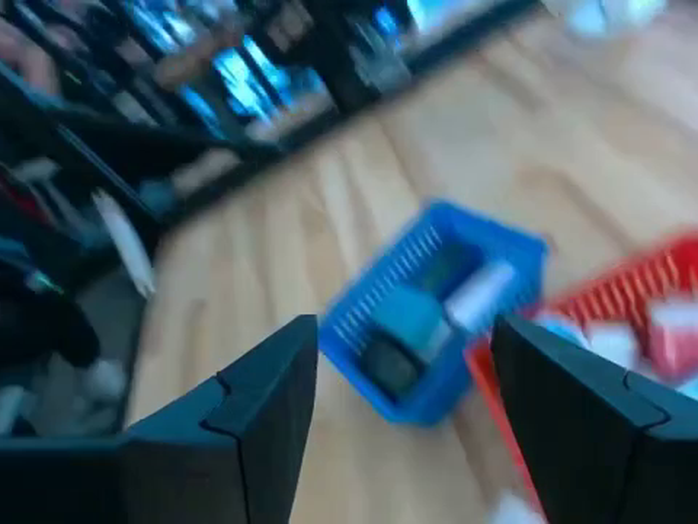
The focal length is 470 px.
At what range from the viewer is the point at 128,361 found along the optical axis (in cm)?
56.7

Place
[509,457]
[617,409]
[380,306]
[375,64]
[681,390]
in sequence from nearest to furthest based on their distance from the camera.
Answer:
[617,409]
[681,390]
[509,457]
[380,306]
[375,64]

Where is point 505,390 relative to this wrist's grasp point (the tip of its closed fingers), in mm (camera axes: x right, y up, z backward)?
(17, -9, 11)

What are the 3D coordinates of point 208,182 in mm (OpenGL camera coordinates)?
(-217, 123, -744)

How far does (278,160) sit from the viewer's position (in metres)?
0.690

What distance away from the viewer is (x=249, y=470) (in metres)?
0.064

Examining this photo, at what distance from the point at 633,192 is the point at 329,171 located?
365mm

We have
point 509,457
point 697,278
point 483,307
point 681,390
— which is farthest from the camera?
point 483,307

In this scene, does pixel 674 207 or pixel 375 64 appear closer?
pixel 674 207

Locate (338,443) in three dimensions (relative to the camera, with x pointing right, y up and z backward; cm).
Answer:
(-0.8, -13.6, -35.8)

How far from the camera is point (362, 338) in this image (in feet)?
1.203

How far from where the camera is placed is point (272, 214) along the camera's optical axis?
622 mm

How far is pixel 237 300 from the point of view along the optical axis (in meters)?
0.539

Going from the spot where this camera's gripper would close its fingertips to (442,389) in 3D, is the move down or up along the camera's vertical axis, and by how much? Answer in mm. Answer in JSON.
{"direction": "down", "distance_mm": 64}

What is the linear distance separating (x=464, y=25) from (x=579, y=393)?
0.704m

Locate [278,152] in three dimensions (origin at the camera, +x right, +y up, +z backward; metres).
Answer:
(-0.101, 0.159, -0.688)

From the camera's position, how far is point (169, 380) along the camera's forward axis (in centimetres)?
50.7

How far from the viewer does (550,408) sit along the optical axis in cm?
7.8

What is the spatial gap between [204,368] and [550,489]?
0.455 meters

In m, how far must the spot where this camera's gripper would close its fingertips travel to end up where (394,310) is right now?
0.249

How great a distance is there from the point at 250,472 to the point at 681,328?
0.805ft

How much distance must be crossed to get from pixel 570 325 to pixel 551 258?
10.5 cm

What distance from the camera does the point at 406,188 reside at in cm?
51.6

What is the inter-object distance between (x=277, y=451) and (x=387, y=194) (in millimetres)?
467

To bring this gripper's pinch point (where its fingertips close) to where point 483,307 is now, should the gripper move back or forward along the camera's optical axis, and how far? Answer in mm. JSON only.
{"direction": "forward", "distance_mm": 220}

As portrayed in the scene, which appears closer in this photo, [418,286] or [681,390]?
[681,390]

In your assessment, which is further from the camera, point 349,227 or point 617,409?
point 349,227
